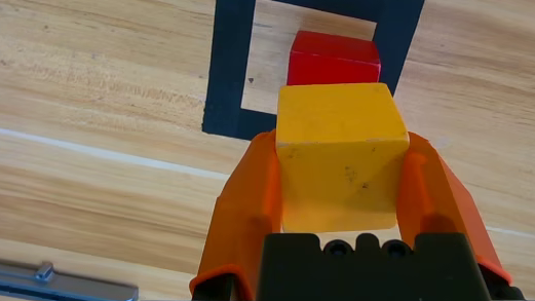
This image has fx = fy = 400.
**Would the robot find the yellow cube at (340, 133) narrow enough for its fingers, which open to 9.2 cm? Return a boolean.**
True

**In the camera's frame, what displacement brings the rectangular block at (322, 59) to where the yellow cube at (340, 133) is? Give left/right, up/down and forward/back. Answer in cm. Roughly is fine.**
1 right, 3 down, 5 back

